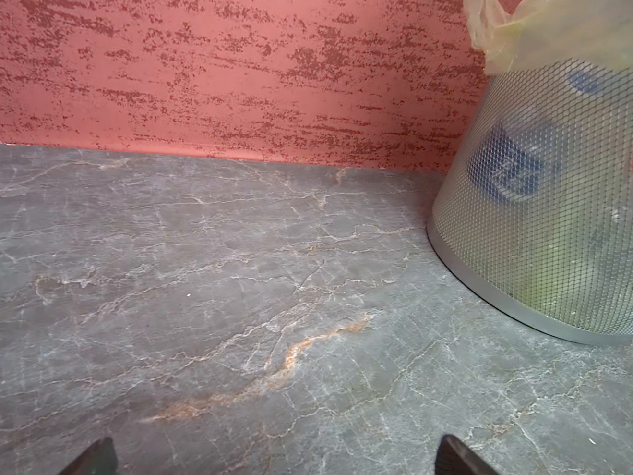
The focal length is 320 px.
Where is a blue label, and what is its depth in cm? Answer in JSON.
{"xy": [507, 171], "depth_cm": 25.7}
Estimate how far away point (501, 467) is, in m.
0.197
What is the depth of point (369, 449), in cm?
19.2
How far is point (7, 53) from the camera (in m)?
0.333
